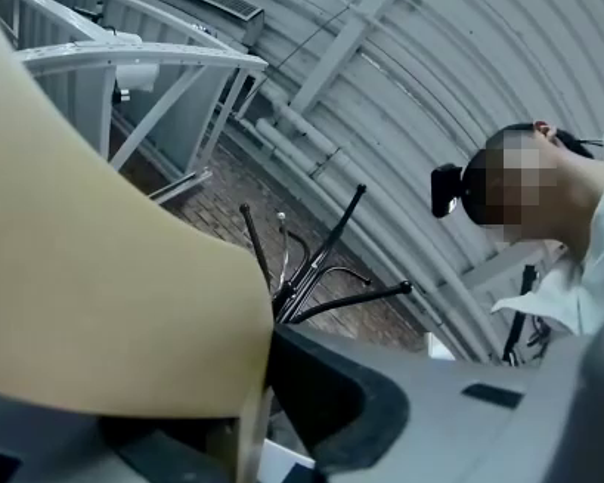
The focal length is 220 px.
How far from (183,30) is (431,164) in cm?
164.6

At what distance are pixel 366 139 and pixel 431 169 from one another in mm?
506

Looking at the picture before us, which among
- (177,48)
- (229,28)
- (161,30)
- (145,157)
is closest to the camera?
(177,48)

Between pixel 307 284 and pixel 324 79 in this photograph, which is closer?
pixel 307 284

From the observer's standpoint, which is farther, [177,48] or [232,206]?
[232,206]

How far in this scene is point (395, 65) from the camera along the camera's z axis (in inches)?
46.83

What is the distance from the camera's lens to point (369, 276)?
162.7 centimetres

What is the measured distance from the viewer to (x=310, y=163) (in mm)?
1337

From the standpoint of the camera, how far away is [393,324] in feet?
5.001

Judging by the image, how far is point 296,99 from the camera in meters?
1.321

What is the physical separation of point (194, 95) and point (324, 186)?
921 millimetres

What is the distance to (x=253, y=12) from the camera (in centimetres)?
98.1

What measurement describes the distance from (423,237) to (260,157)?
1.232 meters

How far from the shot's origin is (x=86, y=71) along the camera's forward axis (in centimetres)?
24.7

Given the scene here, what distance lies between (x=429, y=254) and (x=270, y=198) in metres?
1.087

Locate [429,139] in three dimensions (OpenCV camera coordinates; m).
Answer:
(0.893, -0.659, 1.397)

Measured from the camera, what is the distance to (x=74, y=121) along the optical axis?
349 mm

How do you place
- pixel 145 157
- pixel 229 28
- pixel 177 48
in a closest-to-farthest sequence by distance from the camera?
1. pixel 177 48
2. pixel 145 157
3. pixel 229 28

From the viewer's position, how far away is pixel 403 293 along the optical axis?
1.211 ft

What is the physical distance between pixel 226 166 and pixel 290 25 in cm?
115.3

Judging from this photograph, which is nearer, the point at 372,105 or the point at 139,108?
the point at 139,108

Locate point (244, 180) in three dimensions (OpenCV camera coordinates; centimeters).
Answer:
(-34.3, -37.0, 129.3)

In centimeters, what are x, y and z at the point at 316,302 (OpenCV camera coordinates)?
(8.1, 31.3, 116.9)
